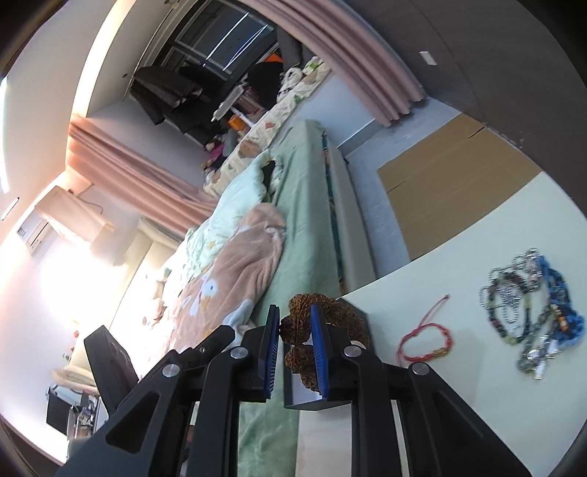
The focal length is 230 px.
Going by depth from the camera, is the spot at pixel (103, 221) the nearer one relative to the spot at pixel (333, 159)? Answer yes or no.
No.
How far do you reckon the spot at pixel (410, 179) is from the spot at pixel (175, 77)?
93.9 inches.
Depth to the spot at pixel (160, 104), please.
59.8 inches.
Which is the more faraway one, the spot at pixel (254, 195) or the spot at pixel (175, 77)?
The spot at pixel (175, 77).
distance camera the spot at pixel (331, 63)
39.3 inches.
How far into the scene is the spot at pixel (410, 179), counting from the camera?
38.0 inches.
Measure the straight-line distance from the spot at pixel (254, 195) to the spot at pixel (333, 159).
22.4 inches.
